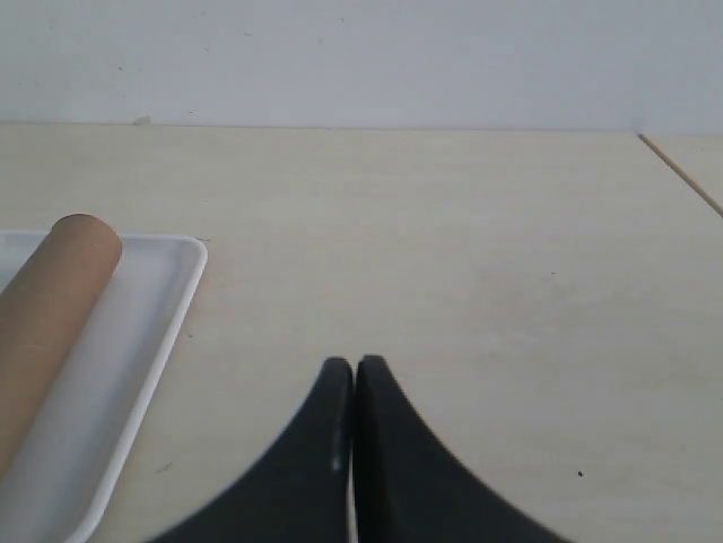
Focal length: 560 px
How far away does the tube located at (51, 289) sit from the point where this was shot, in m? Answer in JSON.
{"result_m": 0.334}
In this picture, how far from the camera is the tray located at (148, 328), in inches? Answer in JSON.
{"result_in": 14.8}
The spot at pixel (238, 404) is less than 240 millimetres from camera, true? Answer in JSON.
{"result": false}
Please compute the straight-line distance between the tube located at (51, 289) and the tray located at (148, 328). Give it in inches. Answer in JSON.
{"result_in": 2.6}
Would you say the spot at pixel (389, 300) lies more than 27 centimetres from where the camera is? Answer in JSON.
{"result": true}
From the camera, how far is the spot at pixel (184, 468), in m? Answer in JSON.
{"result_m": 0.293}
